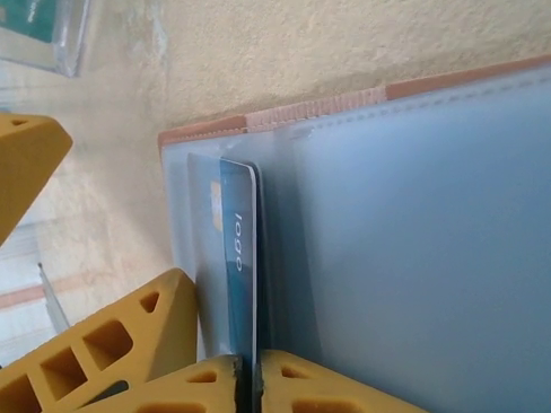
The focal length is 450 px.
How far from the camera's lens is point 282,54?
0.094 m

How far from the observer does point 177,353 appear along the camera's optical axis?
0.114 m

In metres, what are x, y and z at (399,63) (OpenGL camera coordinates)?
(0.019, 0.022, -0.071)

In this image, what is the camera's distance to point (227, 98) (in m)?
0.115

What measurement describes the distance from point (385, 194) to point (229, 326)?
0.167 feet

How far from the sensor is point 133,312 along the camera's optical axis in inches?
4.40

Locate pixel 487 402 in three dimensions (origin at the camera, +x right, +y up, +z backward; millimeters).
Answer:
(32, -30, -69)

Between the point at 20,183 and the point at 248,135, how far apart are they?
12.2 centimetres

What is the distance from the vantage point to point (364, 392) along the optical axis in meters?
0.073

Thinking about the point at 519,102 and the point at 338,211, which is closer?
the point at 519,102

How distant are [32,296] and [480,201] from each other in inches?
31.73

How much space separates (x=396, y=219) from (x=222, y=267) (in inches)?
1.96

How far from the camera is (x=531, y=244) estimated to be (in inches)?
2.36

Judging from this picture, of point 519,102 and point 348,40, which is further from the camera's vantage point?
point 348,40

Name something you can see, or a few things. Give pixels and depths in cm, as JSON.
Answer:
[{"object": "blue credit card", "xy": [239, 248], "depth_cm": 9.8}, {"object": "open card holder", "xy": [431, 260], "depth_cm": 7.3}]

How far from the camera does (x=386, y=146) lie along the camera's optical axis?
3.00 inches

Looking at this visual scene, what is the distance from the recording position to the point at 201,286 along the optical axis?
0.134 m

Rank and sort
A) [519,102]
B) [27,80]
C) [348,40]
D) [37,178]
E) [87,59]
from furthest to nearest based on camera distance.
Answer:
[27,80]
[87,59]
[37,178]
[348,40]
[519,102]
